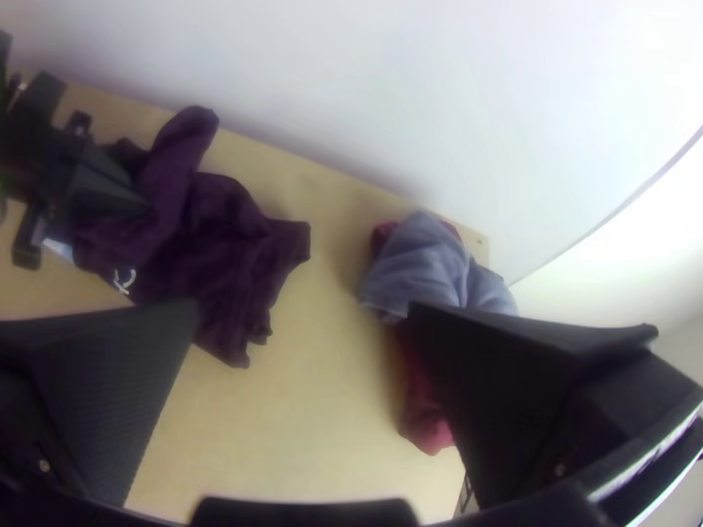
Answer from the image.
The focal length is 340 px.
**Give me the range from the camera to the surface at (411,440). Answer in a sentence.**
From the lens, the surface at (411,440) is about 348 millimetres away.

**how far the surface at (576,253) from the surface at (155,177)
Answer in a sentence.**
The segment joining the surface at (576,253) and the surface at (155,177) has a length of 866 millimetres.

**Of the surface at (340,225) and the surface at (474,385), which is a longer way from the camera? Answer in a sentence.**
Between the surface at (340,225) and the surface at (474,385), the one lying at greater depth is the surface at (340,225).

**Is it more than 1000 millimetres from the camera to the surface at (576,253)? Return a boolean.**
False

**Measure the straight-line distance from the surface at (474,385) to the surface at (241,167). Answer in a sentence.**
The real-world distance between the surface at (474,385) and the surface at (241,167) is approximately 437 millimetres.

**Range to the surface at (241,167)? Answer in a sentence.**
From the viewpoint of this photo, the surface at (241,167) is 438 millimetres away.

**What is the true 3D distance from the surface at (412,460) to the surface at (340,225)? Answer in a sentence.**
The real-world distance between the surface at (412,460) and the surface at (340,225) is approximately 320 millimetres.

